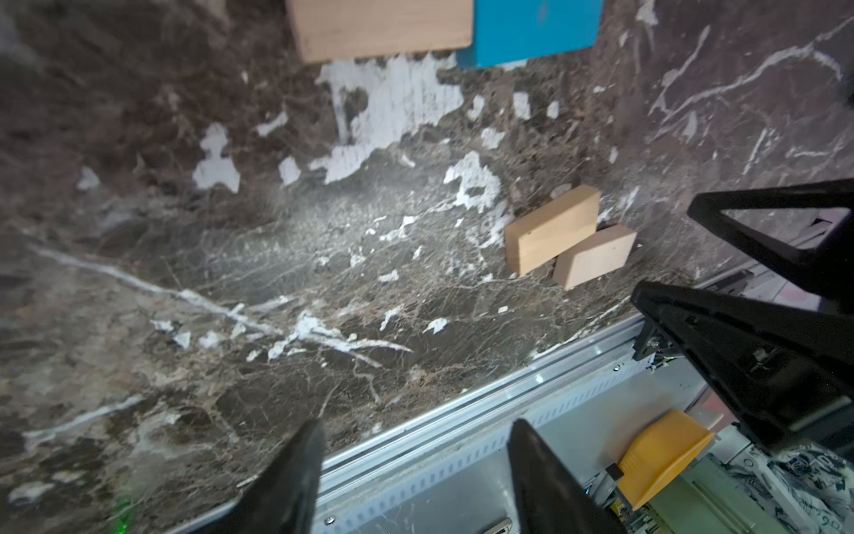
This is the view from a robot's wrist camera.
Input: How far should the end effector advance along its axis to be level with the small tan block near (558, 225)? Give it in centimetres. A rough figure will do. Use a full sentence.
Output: Ignoring sideways offset, the small tan block near (558, 225) is ahead of the fingertips along the gripper's pointing direction by 10 centimetres.
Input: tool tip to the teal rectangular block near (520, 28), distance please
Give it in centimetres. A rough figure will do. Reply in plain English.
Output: Straight-line range from the fingertips to the teal rectangular block near (520, 28): 14 centimetres.
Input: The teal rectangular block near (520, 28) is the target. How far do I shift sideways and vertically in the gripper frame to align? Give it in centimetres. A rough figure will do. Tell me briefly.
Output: It's 4 centimetres right and 11 centimetres up.
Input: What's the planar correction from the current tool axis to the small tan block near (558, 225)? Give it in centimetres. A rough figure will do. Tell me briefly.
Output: Go 8 centimetres right and 3 centimetres up.
